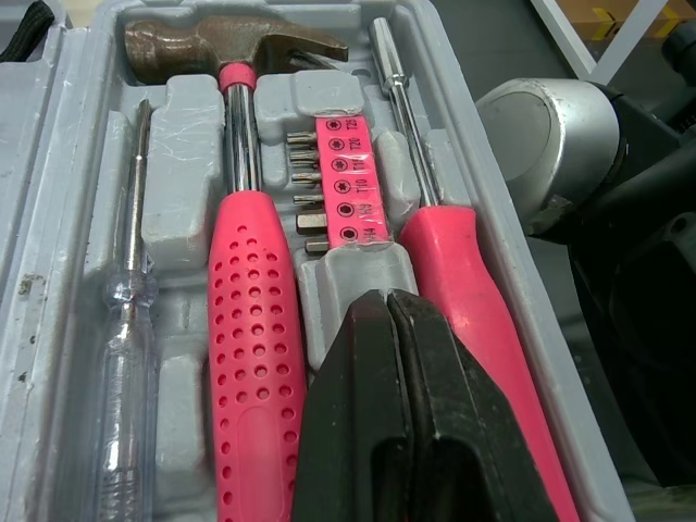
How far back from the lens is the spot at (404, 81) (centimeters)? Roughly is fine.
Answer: It's roughly 14 centimeters from the lens.
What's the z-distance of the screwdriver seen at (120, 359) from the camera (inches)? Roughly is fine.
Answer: I'd say 4 inches.
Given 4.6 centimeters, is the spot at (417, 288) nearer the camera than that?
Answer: nope
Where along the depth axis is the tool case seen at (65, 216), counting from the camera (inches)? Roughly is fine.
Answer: I'd say 4 inches.
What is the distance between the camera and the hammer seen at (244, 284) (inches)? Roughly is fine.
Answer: Approximately 4 inches.
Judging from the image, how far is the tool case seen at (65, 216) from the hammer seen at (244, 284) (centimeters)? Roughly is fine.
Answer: Best guess: 5 centimeters.
